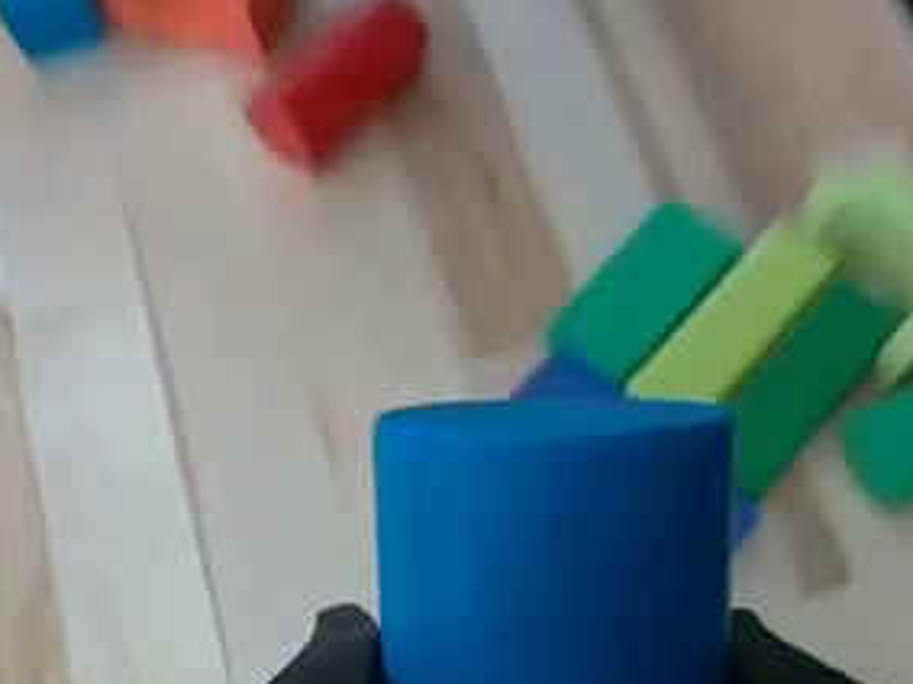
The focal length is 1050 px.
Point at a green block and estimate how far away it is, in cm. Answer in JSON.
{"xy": [643, 291], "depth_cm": 31.3}
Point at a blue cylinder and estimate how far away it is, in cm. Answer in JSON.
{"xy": [550, 501], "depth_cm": 8.0}
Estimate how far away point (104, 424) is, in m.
0.325
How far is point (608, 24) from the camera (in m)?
0.363
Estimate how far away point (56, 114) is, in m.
0.365
